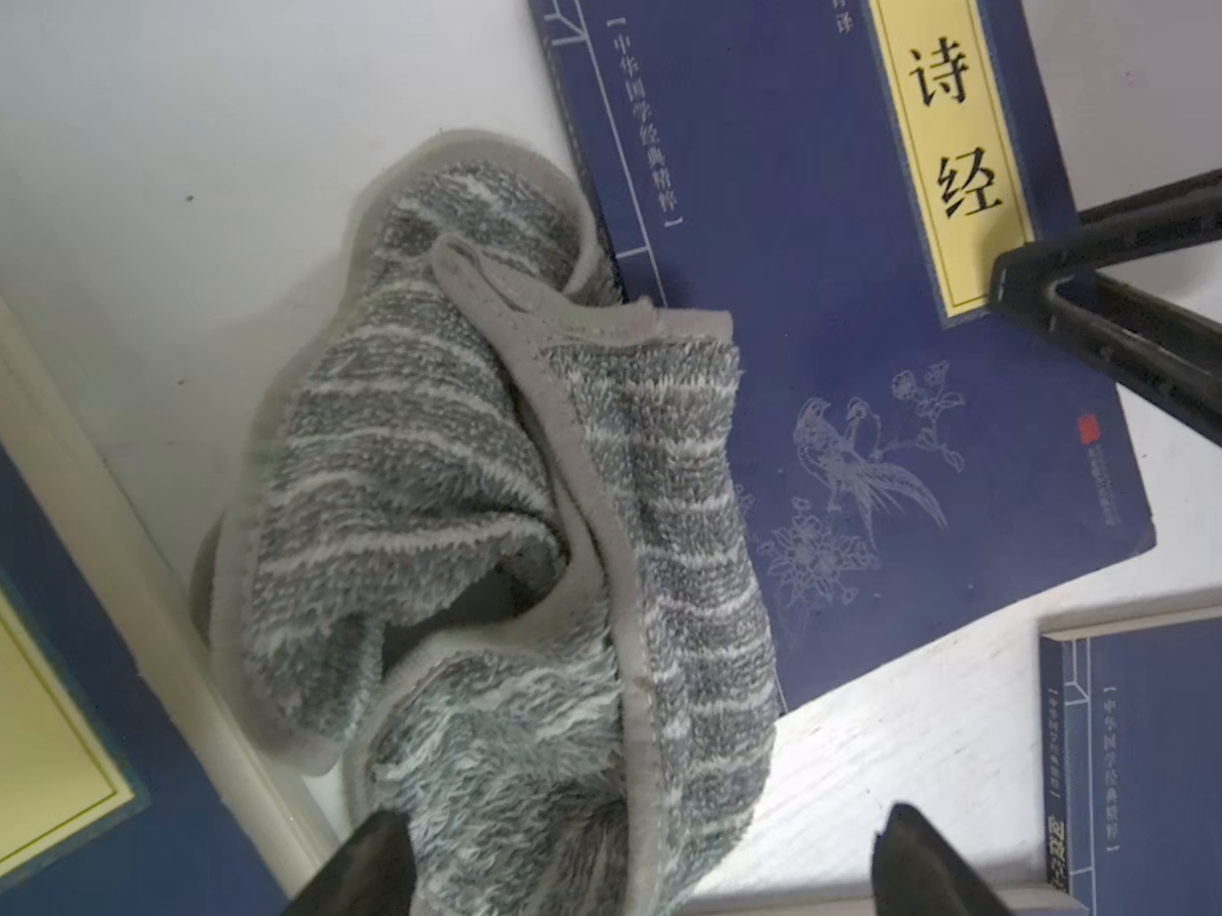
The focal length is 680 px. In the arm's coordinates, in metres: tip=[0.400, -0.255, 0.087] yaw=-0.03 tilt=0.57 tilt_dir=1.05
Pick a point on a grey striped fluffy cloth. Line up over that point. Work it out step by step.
Grey striped fluffy cloth: at (488, 619)
Spot straight below the gripper: (589, 729)
Error right in the picture ~ -0.020 m
Error up in the picture ~ 0.021 m
Picture right, in the arm's axes = (cos(yaw), sin(yaw)) = (cos(-0.03), sin(-0.03)) = (1.000, -0.030)
Picture up, in the arm's axes = (-sin(yaw), cos(yaw)) = (0.030, 1.000)
Move = error right * picture right + error up * picture up = -0.020 * (1.000, -0.030) + 0.021 * (0.030, 1.000) = (-0.019, 0.022) m
New position = tip + move = (0.400, -0.255) + (-0.019, 0.022) = (0.381, -0.233) m
Length of the move = sqrt((-0.019)**2 + 0.022**2) = 0.029 m
Lined up already (within 0.02 m)? 0.029 >= 0.02, so no
